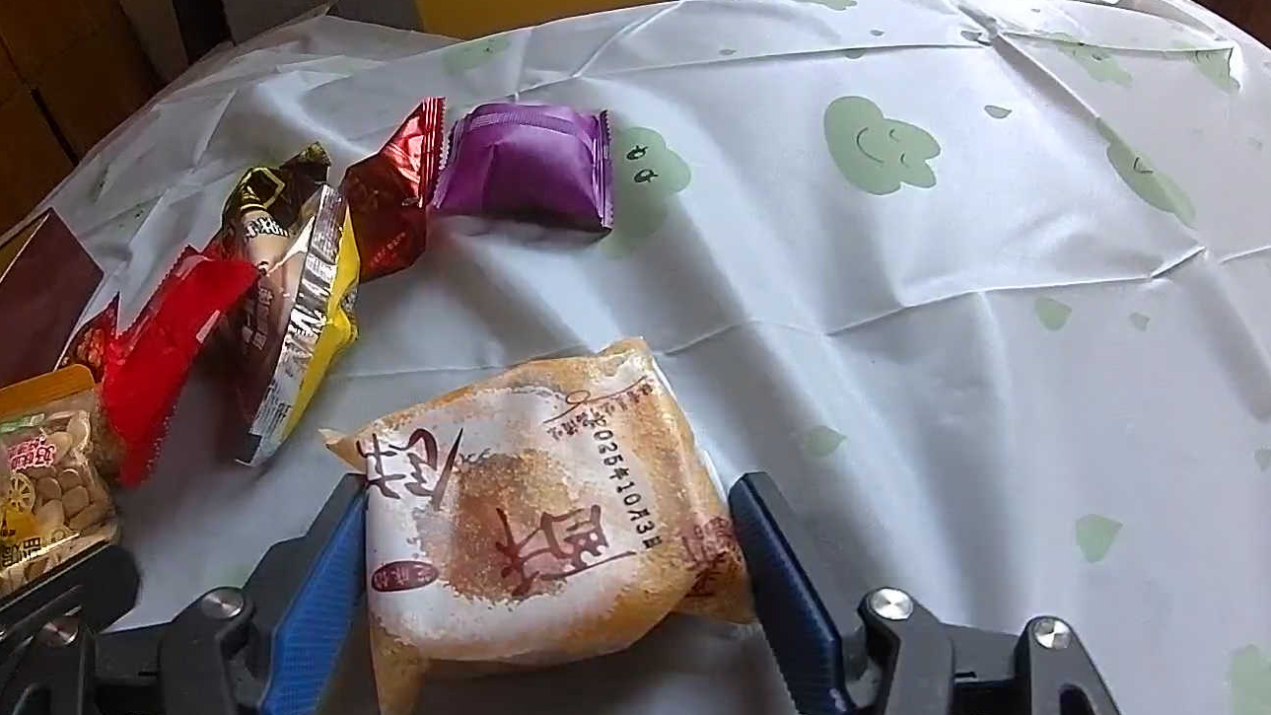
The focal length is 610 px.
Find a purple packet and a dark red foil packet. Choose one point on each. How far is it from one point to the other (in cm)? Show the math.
Purple packet: pixel (536, 162), depth ~ 19.2 cm
Dark red foil packet: pixel (388, 188), depth ~ 17.8 cm
Offset across the image ~ 4.6 cm
Depth offset = 19.2 - 17.8 = 1.4 cm
Distance = sqrt(offset across the image**2 + depth offset**2) = sqrt(4.6**2 + 1.4**2) = 4.8 cm
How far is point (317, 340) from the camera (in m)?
0.156
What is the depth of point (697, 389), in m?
0.139
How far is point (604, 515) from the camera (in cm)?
9.9
